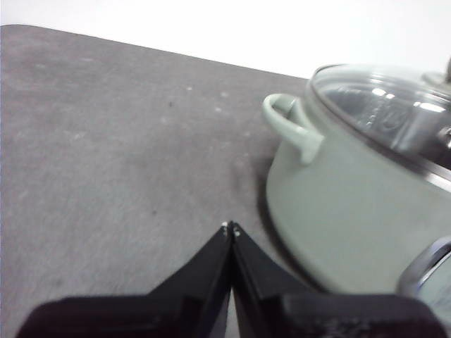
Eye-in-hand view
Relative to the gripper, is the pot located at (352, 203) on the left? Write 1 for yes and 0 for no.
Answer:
0
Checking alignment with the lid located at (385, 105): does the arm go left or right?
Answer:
Right!
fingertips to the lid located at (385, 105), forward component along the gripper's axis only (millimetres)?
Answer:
240 mm in the pointing direction.
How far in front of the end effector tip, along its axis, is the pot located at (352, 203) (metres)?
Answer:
Something like 0.082 m.
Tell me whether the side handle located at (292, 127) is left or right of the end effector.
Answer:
Right, that's it.
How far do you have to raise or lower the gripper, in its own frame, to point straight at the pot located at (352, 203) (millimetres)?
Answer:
Move the gripper 27 mm down.
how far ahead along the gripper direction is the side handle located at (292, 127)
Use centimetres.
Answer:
About 11.7 cm.
